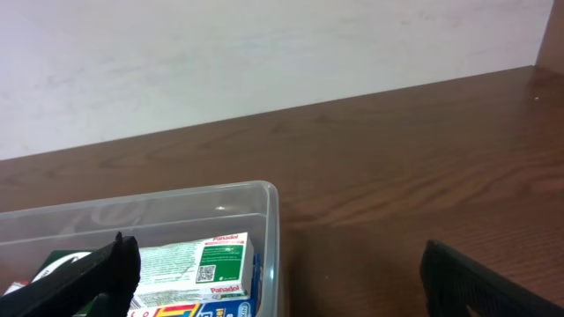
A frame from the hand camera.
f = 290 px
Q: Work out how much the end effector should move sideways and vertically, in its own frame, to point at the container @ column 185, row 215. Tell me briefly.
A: Move 9.2cm to the left and 9.5cm down.
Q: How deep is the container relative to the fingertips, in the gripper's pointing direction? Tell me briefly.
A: About 15.6cm along the axis.
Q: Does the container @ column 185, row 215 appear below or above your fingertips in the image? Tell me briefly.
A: In the image, the container @ column 185, row 215 is above the fingertips.
